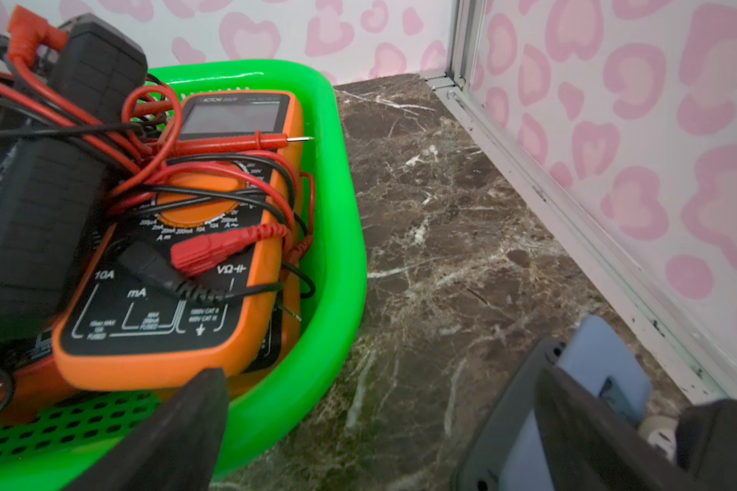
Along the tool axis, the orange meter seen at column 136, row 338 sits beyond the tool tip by 0.021 m.
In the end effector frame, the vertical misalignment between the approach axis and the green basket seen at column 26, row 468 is 0.016 m down.
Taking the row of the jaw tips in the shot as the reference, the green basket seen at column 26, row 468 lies below it.
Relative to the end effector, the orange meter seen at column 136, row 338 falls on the left.
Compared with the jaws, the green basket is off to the left.
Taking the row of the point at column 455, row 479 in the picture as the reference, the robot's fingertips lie above it.
